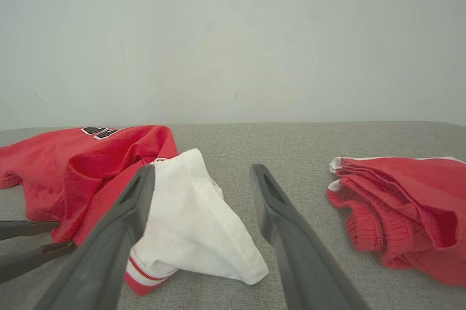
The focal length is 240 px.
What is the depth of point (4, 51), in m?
0.607
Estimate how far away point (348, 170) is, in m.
0.235
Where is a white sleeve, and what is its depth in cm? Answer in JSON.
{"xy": [195, 225], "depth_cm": 18.9}
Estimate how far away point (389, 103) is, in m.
0.502
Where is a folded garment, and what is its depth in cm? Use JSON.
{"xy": [425, 215], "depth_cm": 15.6}
